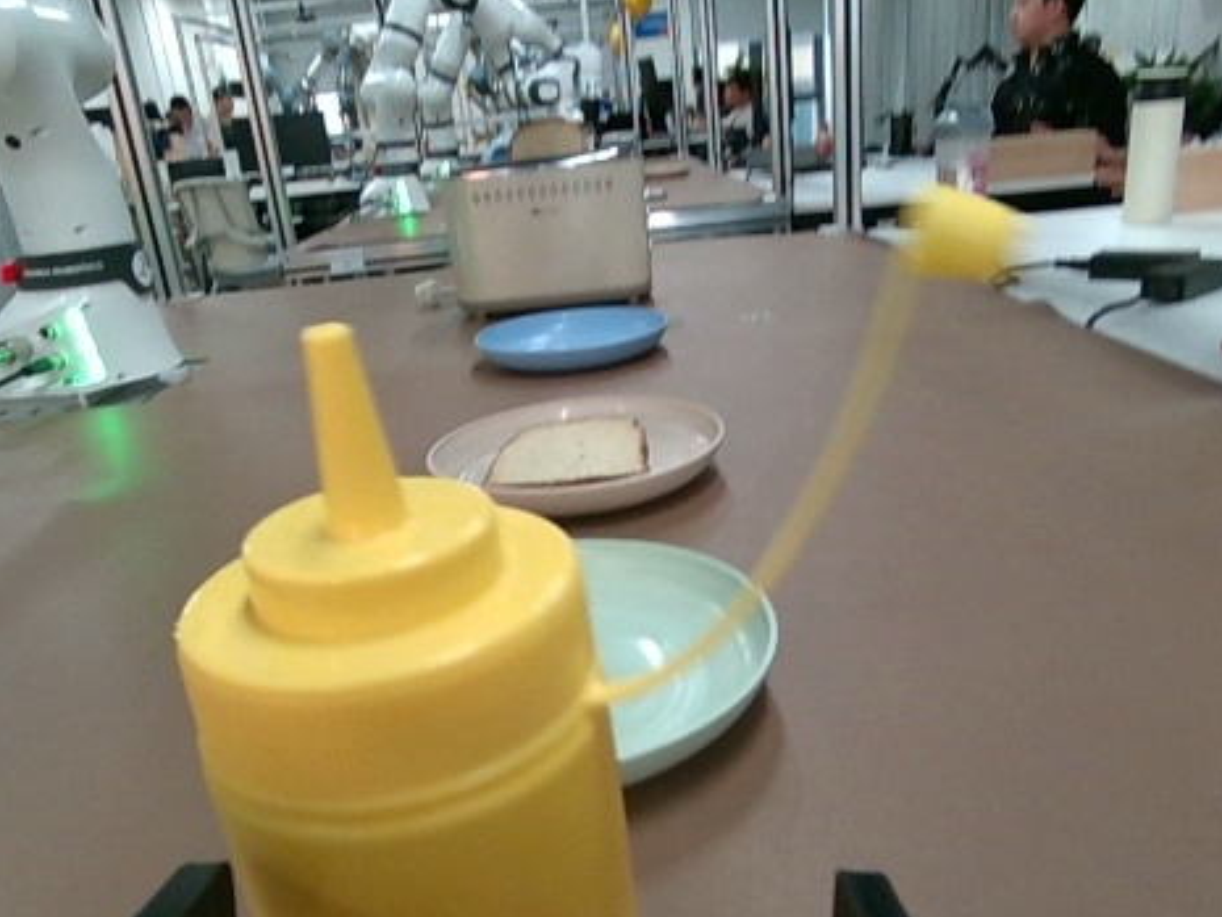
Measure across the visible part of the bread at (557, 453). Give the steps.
True size ≈ 10.4 cm
Opposite edges: (492, 463), (646, 441)
Size in the image = sqrt((646 - 492)^2 + (463 - 441)^2) = 156 px
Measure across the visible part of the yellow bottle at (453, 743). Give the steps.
True size ≈ 5.7 cm
Opposite edges: (211, 790), (606, 714)
Size in the image = sqrt((606 - 211)^2 + (790 - 714)^2) = 402 px
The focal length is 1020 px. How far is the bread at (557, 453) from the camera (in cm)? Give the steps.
Distance from the camera = focal length * true size / size in the image = 1020 * 10.4 / 156 = 68.0 cm
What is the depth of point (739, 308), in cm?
116.7
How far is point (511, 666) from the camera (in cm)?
13.5
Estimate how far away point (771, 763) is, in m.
0.373
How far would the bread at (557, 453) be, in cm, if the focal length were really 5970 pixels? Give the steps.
Distance from the camera = focal length * true size / size in the image = 5970 * 10.4 / 156 = 398.0 cm
